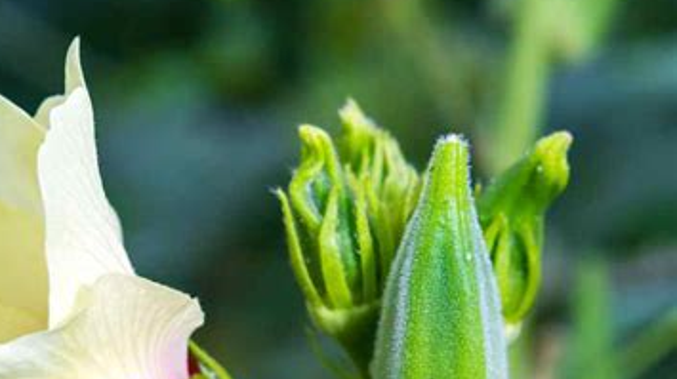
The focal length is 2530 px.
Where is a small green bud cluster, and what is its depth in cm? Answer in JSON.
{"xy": [378, 212], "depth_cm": 37.2}
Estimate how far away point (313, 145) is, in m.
0.36
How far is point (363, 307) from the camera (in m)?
0.37
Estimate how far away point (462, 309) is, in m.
0.35
